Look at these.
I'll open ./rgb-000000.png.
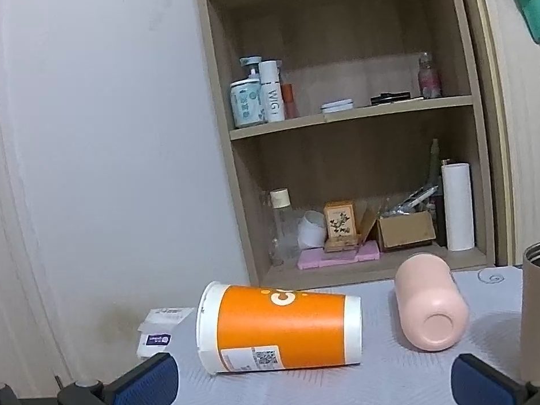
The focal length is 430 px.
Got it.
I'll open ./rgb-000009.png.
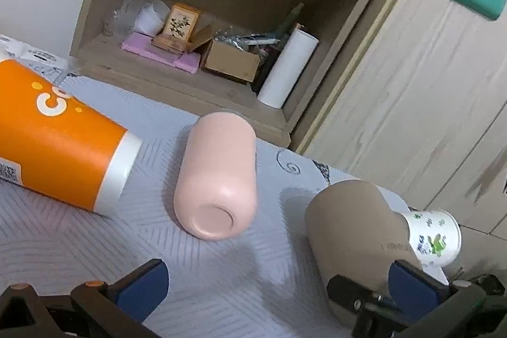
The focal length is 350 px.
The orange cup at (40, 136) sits 16.9 centimeters from the camera.
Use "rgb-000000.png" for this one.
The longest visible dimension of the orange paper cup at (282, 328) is 13.8 centimeters.
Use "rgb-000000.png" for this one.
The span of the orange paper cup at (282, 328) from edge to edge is 7.1 centimeters.
